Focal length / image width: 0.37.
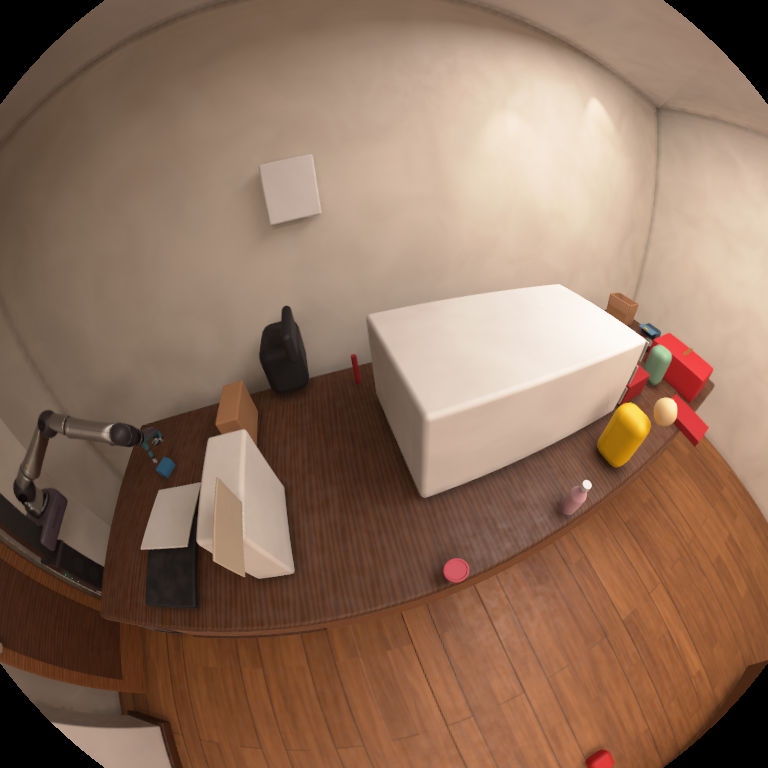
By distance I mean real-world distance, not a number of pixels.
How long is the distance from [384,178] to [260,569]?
58.56 inches

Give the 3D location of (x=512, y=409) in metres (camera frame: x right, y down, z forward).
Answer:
(0.306, 0.061, 0.634)

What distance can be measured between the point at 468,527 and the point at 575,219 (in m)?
1.948

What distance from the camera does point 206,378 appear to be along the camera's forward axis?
1379 mm

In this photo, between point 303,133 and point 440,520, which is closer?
point 440,520

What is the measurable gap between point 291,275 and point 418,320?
71.0 centimetres

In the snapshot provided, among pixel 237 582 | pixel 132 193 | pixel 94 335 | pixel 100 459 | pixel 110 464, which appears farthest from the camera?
pixel 110 464

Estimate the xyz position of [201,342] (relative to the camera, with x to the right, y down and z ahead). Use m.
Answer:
(-0.934, -0.212, 1.251)

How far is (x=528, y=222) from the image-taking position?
4.407 feet

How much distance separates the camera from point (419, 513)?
0.756 m

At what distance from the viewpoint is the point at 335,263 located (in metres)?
1.241

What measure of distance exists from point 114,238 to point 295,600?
62.97 inches

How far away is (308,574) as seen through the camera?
631 millimetres

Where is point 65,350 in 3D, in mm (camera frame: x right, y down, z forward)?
(-1859, -196, 908)

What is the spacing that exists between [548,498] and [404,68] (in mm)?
1780

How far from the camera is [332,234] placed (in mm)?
1151

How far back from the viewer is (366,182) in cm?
103.8

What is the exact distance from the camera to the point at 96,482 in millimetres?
1253

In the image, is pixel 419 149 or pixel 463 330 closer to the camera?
pixel 463 330

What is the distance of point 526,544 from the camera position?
633 millimetres

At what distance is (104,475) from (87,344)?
3.679 ft

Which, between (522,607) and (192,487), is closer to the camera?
(192,487)

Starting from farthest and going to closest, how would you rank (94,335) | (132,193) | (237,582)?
(94,335) → (132,193) → (237,582)
